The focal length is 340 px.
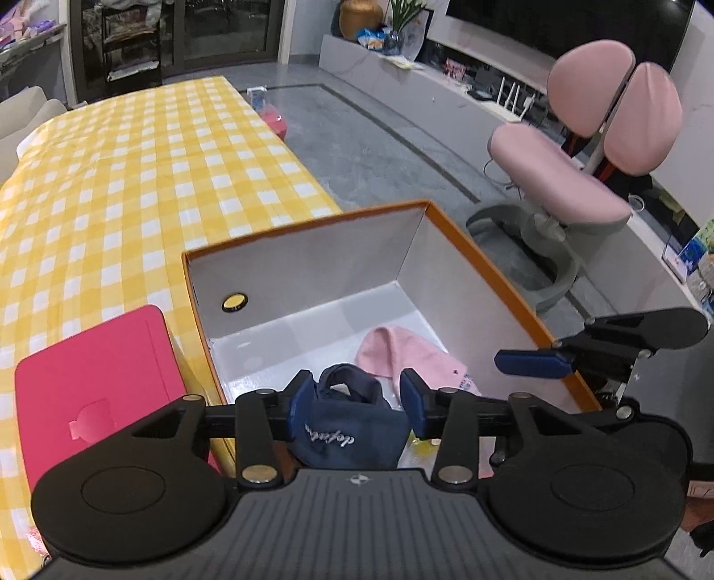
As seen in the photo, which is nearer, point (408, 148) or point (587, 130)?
point (587, 130)

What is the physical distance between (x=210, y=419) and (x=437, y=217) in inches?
9.50

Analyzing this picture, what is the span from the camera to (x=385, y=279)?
0.343 m

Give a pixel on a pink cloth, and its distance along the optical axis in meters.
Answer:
[415,352], 0.282 meters

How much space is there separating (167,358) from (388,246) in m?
0.211

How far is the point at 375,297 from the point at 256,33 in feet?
9.187

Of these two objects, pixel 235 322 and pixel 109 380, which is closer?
pixel 109 380

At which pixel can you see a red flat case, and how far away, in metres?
(98, 379), 0.130 metres

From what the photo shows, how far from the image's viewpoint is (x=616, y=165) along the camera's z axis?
2.240ft

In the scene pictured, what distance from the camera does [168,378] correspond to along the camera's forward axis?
0.465ft

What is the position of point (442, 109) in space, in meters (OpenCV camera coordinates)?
(0.416, -0.935, 1.434)

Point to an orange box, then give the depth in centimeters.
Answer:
(499, 277), 23.4 centimeters

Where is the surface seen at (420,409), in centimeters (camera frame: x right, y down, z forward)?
(2.0, 3.5, 10.1)

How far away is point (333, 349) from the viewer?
0.297 metres

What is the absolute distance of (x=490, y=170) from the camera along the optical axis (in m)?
1.322

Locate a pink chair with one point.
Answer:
(589, 155)

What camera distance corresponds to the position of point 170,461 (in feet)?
0.183

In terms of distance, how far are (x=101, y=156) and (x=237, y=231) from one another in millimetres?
361

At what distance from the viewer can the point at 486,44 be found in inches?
49.24

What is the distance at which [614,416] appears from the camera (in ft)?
0.317

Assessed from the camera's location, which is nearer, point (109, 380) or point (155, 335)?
point (109, 380)
